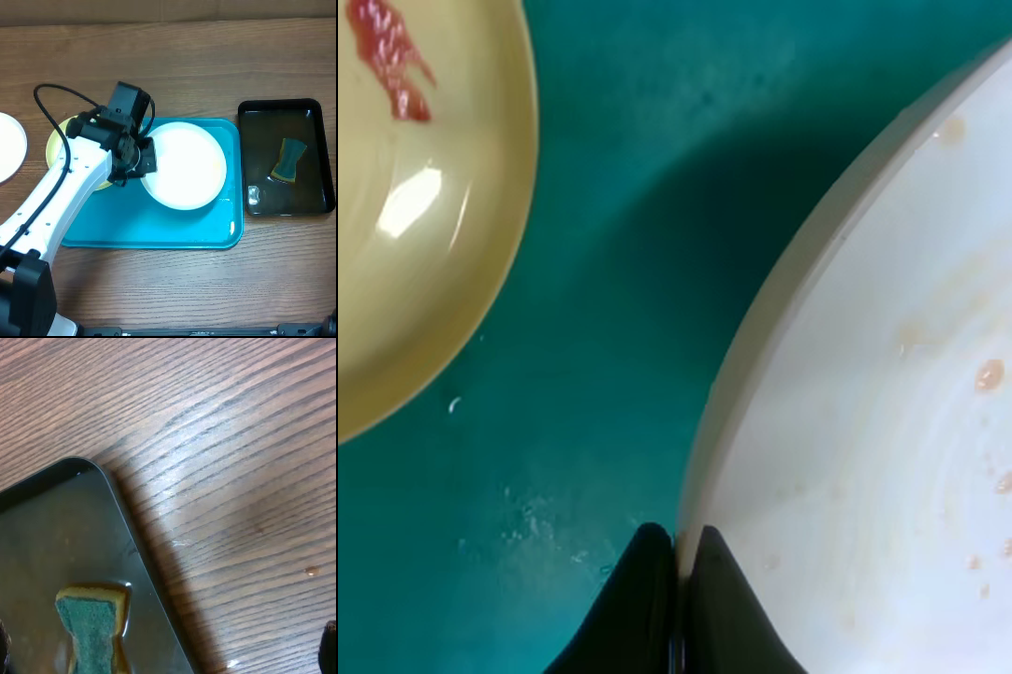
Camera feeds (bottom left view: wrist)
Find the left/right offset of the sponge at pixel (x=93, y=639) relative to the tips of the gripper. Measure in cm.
left by 5.4

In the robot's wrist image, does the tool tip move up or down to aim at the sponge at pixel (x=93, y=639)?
down

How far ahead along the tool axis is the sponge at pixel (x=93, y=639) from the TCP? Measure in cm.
11.9

